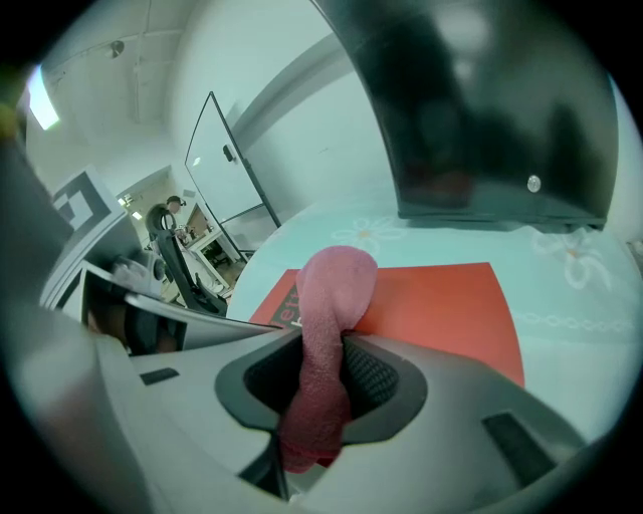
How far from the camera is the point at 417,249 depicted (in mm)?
202

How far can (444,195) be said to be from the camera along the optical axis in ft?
0.56

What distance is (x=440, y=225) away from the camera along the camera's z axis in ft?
0.71

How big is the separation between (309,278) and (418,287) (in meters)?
0.10

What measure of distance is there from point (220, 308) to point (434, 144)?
1.12 m

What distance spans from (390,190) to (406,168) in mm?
286

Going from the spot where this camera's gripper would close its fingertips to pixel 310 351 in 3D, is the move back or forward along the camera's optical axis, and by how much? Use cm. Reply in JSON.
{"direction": "back", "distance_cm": 2.3}

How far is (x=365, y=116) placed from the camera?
22.28 inches

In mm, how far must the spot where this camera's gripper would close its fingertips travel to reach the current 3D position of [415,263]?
158

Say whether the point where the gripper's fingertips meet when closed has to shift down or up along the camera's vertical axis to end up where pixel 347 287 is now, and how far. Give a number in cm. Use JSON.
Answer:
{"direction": "up", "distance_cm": 3.0}

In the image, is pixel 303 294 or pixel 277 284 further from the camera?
pixel 277 284

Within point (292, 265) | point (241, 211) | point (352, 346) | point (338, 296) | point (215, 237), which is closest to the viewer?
point (352, 346)

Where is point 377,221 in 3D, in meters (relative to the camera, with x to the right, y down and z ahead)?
(0.119, -0.075, 0.313)

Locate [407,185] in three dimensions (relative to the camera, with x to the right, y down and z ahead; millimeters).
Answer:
(128, -107, 199)

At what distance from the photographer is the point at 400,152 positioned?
17.4 centimetres

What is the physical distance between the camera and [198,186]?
133.2 cm

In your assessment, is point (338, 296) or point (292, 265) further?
point (292, 265)

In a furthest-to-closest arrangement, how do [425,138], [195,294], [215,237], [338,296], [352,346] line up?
[215,237]
[195,294]
[425,138]
[338,296]
[352,346]

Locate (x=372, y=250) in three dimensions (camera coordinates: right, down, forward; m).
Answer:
(0.082, -0.009, 0.243)

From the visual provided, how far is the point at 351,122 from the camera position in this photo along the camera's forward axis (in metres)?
0.62

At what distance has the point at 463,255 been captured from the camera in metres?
0.16

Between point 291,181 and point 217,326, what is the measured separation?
3.823 feet

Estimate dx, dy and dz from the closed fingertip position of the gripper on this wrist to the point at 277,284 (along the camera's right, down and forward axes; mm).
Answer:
(-56, -13, 98)

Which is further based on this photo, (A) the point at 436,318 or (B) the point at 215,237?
(B) the point at 215,237

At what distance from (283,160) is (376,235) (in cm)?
101.7

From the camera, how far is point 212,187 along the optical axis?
1172 mm

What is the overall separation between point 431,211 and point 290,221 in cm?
49.5
